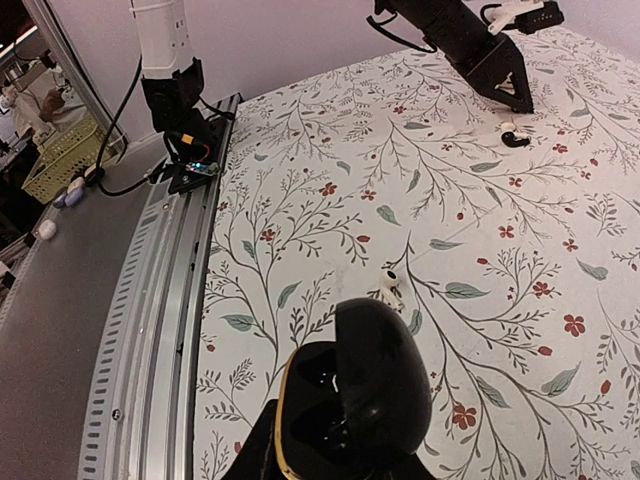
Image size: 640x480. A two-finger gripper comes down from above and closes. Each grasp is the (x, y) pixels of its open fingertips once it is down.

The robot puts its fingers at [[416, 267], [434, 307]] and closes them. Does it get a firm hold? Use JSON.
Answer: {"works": false, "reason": "misses"}

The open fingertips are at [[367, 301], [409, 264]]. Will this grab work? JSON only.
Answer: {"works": true}

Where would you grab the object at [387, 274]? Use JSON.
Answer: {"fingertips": [[372, 294], [405, 270]]}

